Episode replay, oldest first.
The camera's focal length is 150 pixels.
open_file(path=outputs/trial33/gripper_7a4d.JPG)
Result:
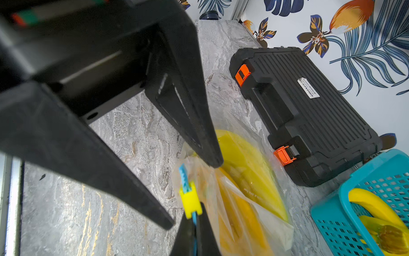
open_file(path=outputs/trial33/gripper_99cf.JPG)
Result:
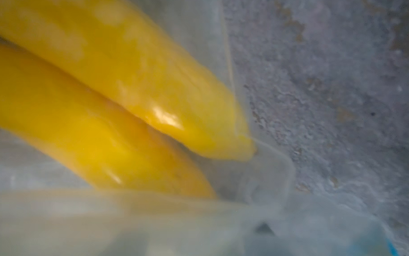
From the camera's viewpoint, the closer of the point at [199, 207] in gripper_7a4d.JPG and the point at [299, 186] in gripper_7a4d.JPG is the point at [199, 207] in gripper_7a4d.JPG.
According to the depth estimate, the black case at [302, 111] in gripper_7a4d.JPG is 38 centimeters from the camera.
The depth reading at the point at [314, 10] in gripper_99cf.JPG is 8 centimeters.
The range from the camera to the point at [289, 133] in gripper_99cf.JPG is 9 centimeters.
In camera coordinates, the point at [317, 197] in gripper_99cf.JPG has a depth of 10 centimeters.
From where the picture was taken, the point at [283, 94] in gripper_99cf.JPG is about 9 centimeters away.
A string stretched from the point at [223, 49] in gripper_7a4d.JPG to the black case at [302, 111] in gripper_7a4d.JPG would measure 33 centimeters.
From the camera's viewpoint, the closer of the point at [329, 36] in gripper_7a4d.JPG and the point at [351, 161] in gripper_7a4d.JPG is the point at [351, 161] in gripper_7a4d.JPG.
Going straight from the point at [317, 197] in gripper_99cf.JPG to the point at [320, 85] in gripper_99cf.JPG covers 7 centimeters.
